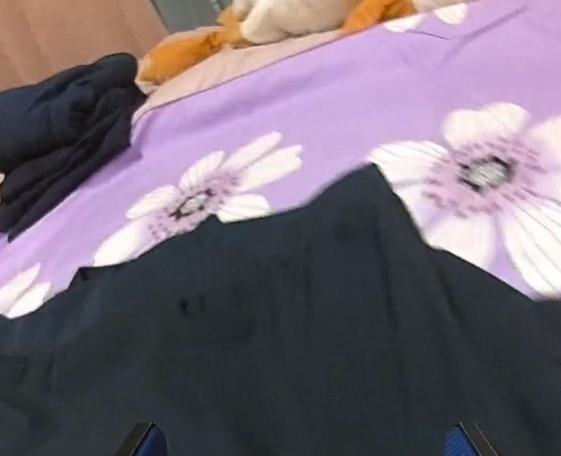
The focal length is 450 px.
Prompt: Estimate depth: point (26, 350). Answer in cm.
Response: 34.7

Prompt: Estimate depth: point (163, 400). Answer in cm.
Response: 22.5

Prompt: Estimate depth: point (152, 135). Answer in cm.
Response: 67.4

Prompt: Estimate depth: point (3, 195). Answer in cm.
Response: 71.4

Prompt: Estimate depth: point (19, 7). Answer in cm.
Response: 120.1

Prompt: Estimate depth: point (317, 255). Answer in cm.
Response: 26.8

